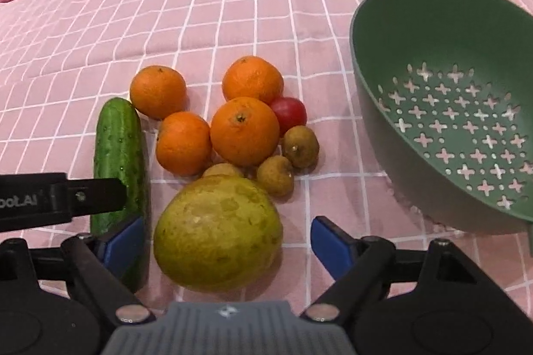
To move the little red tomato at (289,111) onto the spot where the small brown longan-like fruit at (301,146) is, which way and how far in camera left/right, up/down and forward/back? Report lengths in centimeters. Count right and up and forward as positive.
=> [+0.4, -2.4, -1.6]
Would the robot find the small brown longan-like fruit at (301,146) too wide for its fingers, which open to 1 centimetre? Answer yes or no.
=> Yes.
